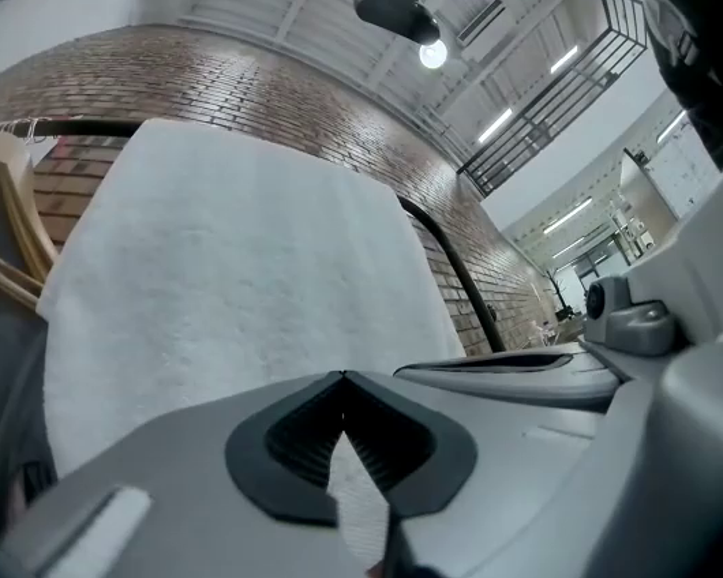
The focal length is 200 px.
Question: camera to pixel column 209, row 333 distance pls
[1] 8 centimetres
[2] 6 centimetres
[3] 11 centimetres
[4] 4 centimetres
Answer: 3

Question: What's the z-distance of pixel column 353, row 190 from the camera?
[1] 47 centimetres
[2] 29 centimetres
[3] 18 centimetres
Answer: 2

Question: What's the range from the camera to pixel column 239, row 93?
[1] 63 centimetres
[2] 33 centimetres
Answer: 1

